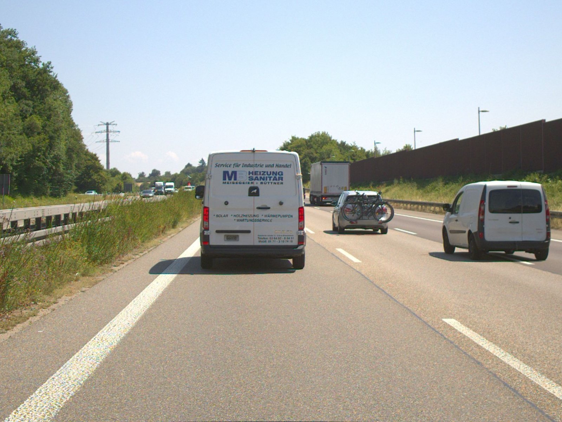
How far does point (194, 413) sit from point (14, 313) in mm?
6872

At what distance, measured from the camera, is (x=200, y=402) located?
8744mm

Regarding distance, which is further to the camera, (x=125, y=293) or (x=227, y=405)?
(x=125, y=293)

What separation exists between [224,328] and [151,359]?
2.53 metres

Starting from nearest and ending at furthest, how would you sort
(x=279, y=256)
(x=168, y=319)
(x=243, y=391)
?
(x=243, y=391)
(x=168, y=319)
(x=279, y=256)

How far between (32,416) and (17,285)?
678cm

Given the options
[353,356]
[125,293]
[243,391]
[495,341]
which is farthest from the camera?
[125,293]

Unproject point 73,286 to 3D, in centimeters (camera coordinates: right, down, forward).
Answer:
(-326, 117, 1887)

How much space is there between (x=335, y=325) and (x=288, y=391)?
4674 mm

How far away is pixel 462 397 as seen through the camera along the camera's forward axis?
9.02 metres

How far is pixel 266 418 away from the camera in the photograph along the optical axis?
8268 millimetres

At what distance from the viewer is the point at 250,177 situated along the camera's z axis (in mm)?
21281

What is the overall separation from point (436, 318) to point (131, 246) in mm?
14505

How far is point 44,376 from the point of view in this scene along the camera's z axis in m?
9.89

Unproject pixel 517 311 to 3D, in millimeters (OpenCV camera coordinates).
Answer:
(3077, 1296, 15715)

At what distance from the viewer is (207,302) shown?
1636 cm

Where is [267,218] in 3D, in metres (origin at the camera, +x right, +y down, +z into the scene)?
(-0.23, 0.13, 21.25)

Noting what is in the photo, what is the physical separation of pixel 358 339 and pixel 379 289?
6548 millimetres

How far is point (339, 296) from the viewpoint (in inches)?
686

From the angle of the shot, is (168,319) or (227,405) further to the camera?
(168,319)

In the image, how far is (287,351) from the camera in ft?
38.3

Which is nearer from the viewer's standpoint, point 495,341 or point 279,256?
point 495,341

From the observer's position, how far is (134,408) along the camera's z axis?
28.3 ft
